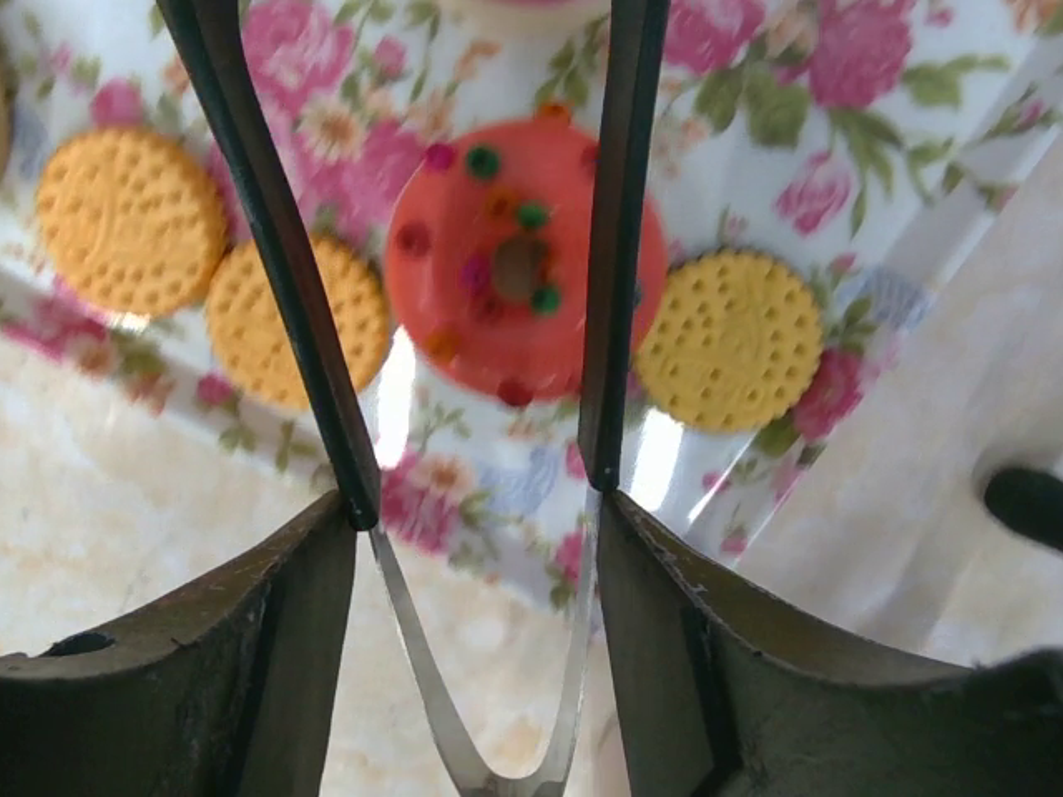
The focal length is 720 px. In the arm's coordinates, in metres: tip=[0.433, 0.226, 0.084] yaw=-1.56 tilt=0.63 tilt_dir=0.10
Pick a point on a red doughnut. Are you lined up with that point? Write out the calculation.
Red doughnut: at (487, 236)
Going straight down, the gripper lands at: (492, 428)
Offset right in the image ~ 0.000 m
Offset up in the image ~ 0.054 m
Image right, in the arm's axes = (cos(yaw), sin(yaw)) = (cos(-1.56), sin(-1.56)) = (0.011, -1.000)
Image up, in the arm's axes = (-sin(yaw), cos(yaw)) = (1.000, 0.011)
Move = offset right * image right + offset up * image up = 0.000 * (0.011, -1.000) + 0.054 * (1.000, 0.011) = (0.054, 0.001) m
Target = tip + move = (0.433, 0.226) + (0.054, 0.001) = (0.487, 0.227) m
Distance to move = sqrt(0.054**2 + 0.001**2) = 0.054 m
Lined up (within 0.02 m)? 0.054 >= 0.02, so no
